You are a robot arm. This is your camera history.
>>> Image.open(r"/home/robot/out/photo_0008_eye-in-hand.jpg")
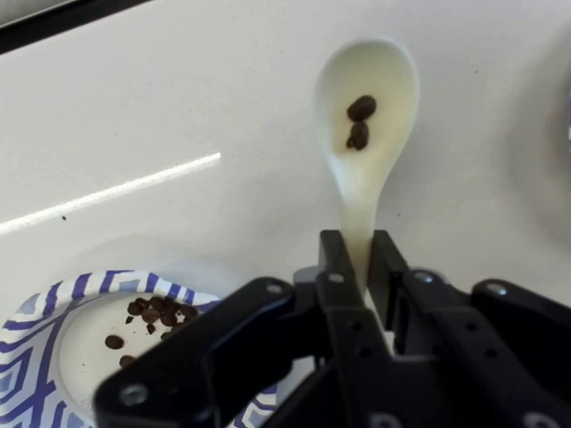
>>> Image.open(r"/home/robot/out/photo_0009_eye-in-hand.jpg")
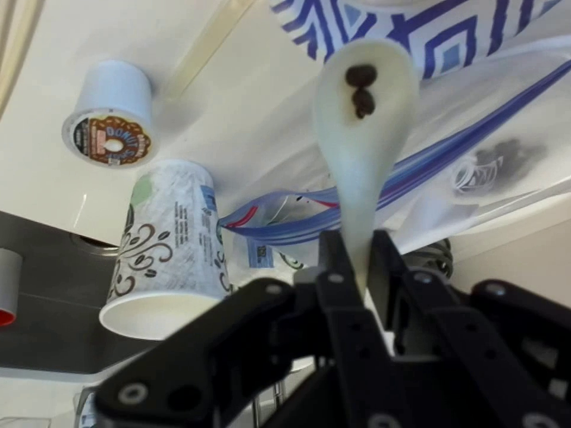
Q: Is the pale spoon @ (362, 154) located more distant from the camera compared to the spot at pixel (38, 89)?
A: No.
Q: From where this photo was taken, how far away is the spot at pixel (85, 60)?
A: 24.4 centimeters.
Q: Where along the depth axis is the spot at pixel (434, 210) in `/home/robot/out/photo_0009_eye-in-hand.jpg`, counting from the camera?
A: 28.4 centimeters.
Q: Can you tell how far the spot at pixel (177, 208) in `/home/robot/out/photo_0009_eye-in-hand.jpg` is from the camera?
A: 29.5 centimeters.
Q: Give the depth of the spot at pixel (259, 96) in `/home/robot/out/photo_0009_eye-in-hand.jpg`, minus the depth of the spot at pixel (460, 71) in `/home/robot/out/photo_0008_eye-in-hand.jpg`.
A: 6.0 centimeters.
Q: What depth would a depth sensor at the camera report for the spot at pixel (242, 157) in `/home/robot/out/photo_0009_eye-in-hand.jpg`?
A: 33.2 centimeters.
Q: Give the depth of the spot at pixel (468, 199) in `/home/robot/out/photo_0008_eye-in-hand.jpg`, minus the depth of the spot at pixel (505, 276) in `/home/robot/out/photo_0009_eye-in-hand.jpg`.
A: -27.2 centimeters.
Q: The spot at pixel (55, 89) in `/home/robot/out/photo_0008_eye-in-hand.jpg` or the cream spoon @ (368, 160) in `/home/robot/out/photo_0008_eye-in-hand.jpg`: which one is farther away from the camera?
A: The spot at pixel (55, 89) in `/home/robot/out/photo_0008_eye-in-hand.jpg`.
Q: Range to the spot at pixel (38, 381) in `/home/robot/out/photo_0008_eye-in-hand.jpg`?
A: 23.6 centimeters.
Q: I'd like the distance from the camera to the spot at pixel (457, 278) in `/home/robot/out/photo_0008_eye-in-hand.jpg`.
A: 25.8 centimeters.
